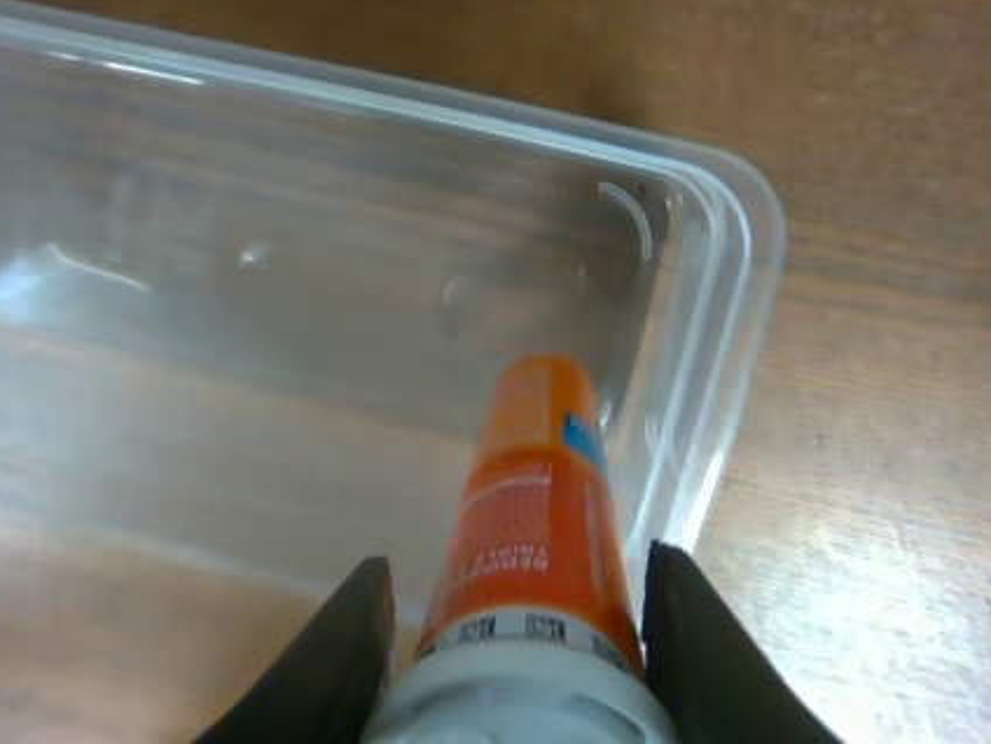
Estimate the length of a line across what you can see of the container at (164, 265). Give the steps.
True size: about 20.9 cm
Edges: (170, 553), (275, 57)
Size in pixels = sqrt((275 - 170)^2 + (553 - 57)^2) = 507 px
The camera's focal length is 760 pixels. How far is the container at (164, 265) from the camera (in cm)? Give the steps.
Distance from the camera = focal length * true size / size in pixels = 760 * 20.9 / 507 = 31.3 cm
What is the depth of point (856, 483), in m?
0.275
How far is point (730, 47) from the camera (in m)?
0.249
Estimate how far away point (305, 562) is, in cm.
31.5
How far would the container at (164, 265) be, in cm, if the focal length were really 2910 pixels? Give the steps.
Distance from the camera = focal length * true size / size in pixels = 2910 * 20.9 / 507 = 120.0 cm
